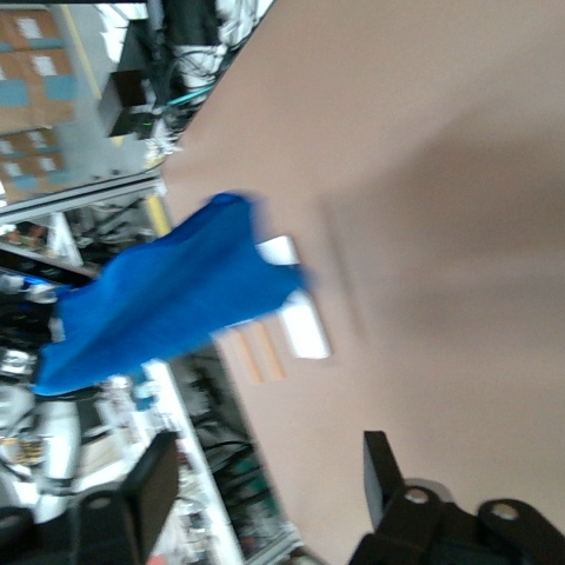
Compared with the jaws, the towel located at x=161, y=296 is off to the left.
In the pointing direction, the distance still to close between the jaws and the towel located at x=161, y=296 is 0.115 meters.
